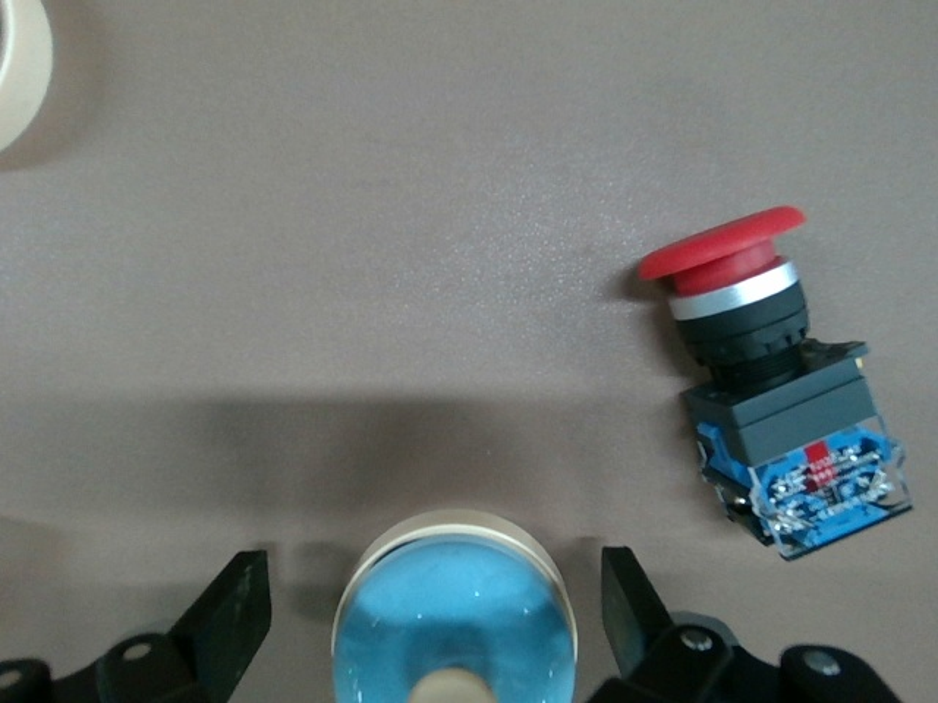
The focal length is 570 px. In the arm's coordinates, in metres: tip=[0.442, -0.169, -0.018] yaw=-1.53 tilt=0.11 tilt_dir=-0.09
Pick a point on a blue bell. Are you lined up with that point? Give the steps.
Blue bell: pixel (455, 630)
Spot straight below the gripper: (435, 560)
Error right in the image ≈ 0.006 m
Error up in the image ≈ -0.002 m
Image right, in the arm's axes = (cos(yaw), sin(yaw)) = (cos(-1.53), sin(-1.53)) = (0.041, -0.999)
Image up, in the arm's axes = (-sin(yaw), cos(yaw)) = (0.999, 0.041)
Move = error right × image right + error up × image up = 0.006 × (0.041, -0.999) + (-0.002) × (0.999, 0.041) = (-0.002, -0.006) m
Goal = tip + move = (0.442, -0.169) + (-0.002, -0.006) = (0.440, -0.175) m
Distance to move = √((-0.002)² + (-0.006)²) = 0.006 m
Lined up (within 0.02 m)? 0.006 < 0.02, so yes
